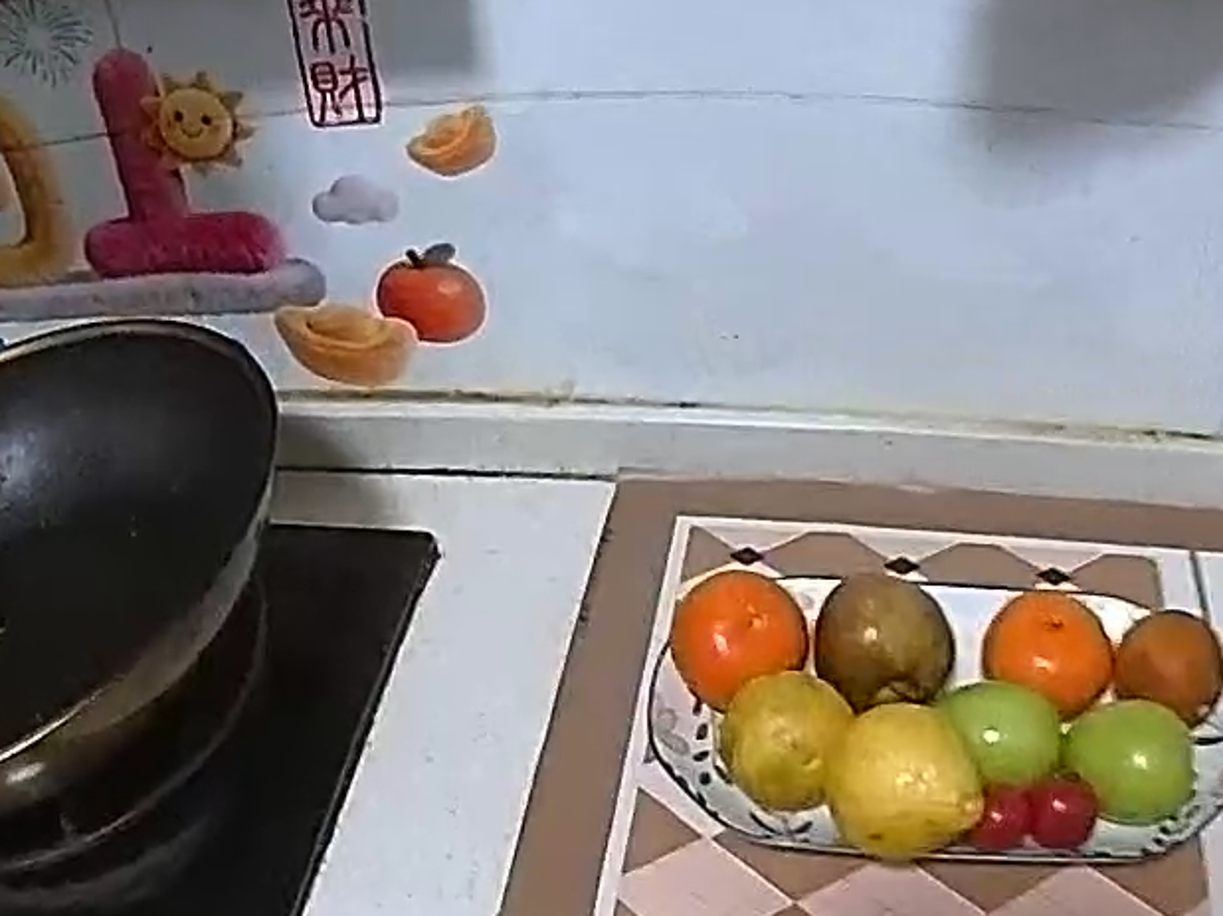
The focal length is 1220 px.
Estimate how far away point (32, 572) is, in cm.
57.4
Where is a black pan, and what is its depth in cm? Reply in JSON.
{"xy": [18, 552], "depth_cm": 57.8}
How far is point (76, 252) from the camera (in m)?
0.638
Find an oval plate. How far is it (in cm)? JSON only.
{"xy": [679, 723], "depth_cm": 55.4}
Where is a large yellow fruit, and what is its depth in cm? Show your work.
Position in the image: (899, 776)
Endpoints: (869, 711), (930, 848)
Size in pixels = sqrt((930 - 869)^2 + (848 - 711)^2) = 150 px
Real size: about 5.9 cm
Depth = focal length * real size / size in pixels = 1220 * 5.9 / 150 = 48.0 cm
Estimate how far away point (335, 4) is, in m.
0.520
